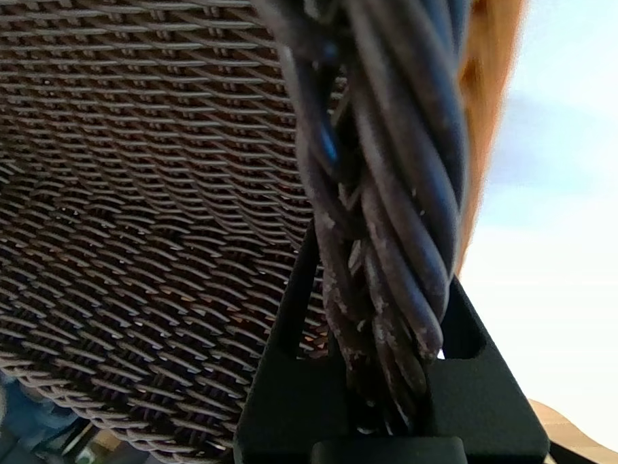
**Question:** What's the camera's distance to point column 591, row 220? Report lengths in millimeters. Return JSON.
**Answer:** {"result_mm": 322}

**Question:** What's the 3D distance point column 577, row 58 to point column 589, row 15? Report lengths in millimeters. Return JSON.
**Answer:** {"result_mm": 23}

**Question:** Distance of point column 591, row 220 relative to point column 567, row 354? Report lengths in millimeters. Return JSON.
**Answer:** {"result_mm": 137}

**Question:** Looking at this photo, is point column 617, row 226 or point column 577, row 58 farther from where the picture was taken? Return JSON.
**Answer:** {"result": "point column 617, row 226"}

**Question:** How far does point column 567, row 354 lie from the point of view of this shot? Report lengths in millimeters. Return JSON.
**Answer:** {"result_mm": 389}

**Question:** How far back from the lens is point column 589, row 243? Report lengths in millimeters. Return JSON.
**Answer:** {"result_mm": 334}

**Question:** Give me the range from the camera to point column 589, row 15. Report lengths in millimeters. Return JSON.
**Answer:** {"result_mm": 248}

